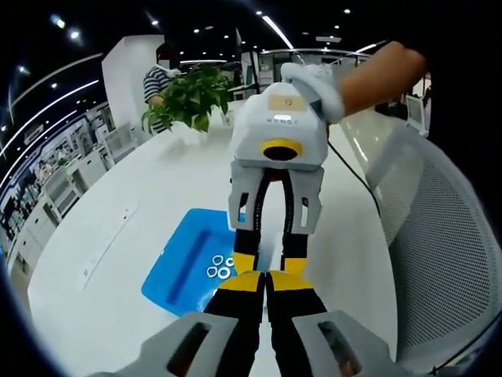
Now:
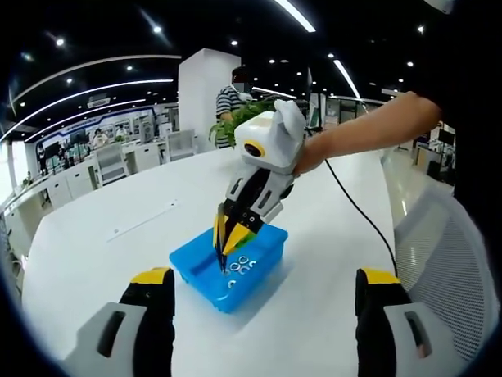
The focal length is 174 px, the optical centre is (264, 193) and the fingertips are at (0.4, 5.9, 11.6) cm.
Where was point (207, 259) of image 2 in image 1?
[181, 273]
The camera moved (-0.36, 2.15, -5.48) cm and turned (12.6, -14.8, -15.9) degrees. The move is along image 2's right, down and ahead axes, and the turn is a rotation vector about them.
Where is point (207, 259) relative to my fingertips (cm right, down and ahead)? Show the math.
In image 1: (181, 273)
Lens distortion: noticeable, but triangulation still works here
Corrected for the turn = (181, 273) rotated by (-12.6, 14.8, 15.9) degrees = (201, 292)
Shift in y = 292 - 259 = 33 px
Pixels from centre = 292 - 193 = 99 px
Depth = (focal length · move down - pixels from centre · move ahead) / shift = (174 · 2.15 - 99 · (-5.48)) / 33 = (374.1 - (-542.52)) / 33 = 916.62 / 33 = 27.8 cm
Right of the camera ≈ -10.0 cm
Down from the camera ≈ 11.6 cm
From the fingertips = (right, down, depth) - fingertips = (-10.0, 11.6, 27.8) - (0.4, 5.9, 11.6) = (-10.4, 5.7, 16.2) cm
Between the fingers? no
